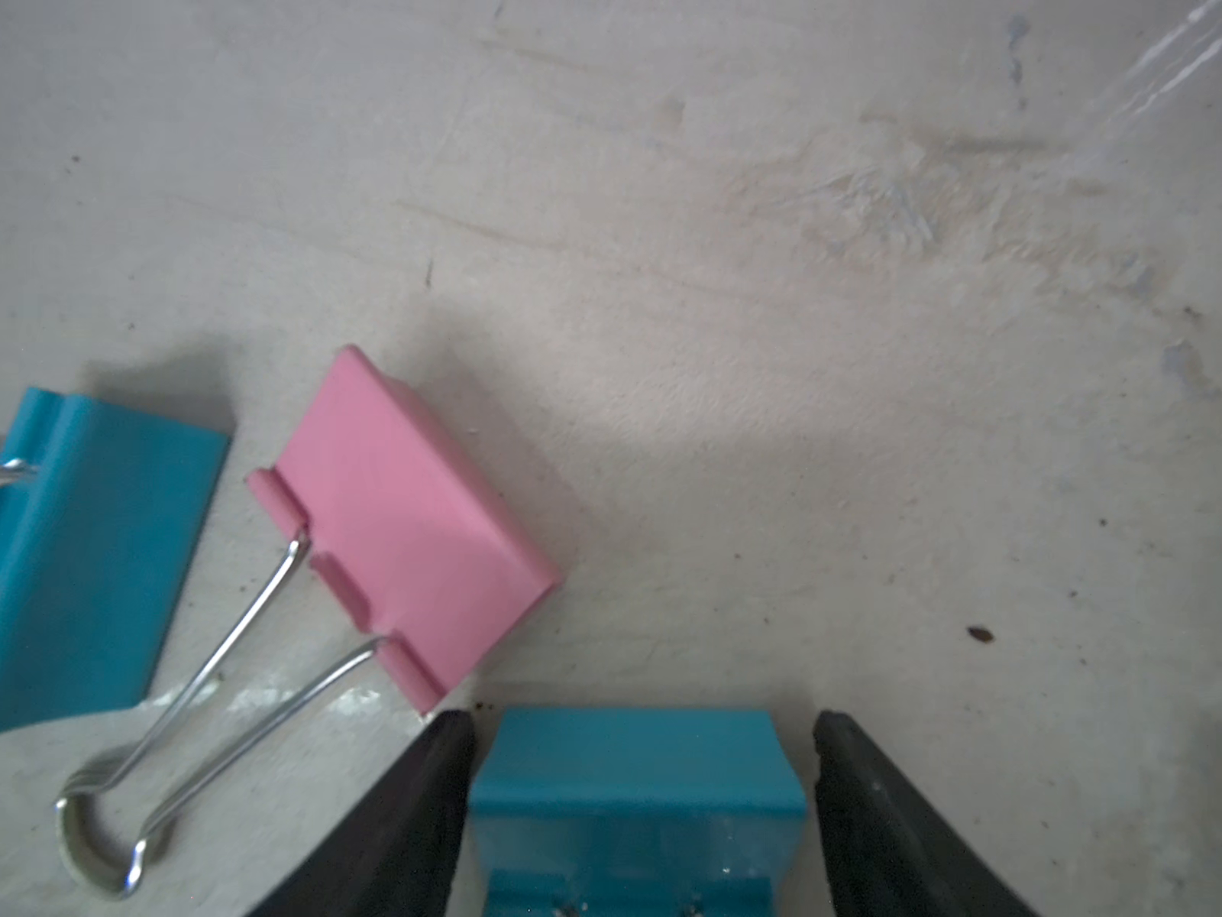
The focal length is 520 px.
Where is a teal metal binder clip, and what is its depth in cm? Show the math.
Position in the image: (60, 587)
Edge pixels: (74, 395), (74, 715)
Size in the image = 715 − 395 = 320 px
Real size ≈ 5.1 cm
Depth = focal length × real size / size in the image = 520 × 5.1 / 320 = 8.3 cm
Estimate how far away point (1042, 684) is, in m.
0.106
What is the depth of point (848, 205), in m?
0.120
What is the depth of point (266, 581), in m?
0.103
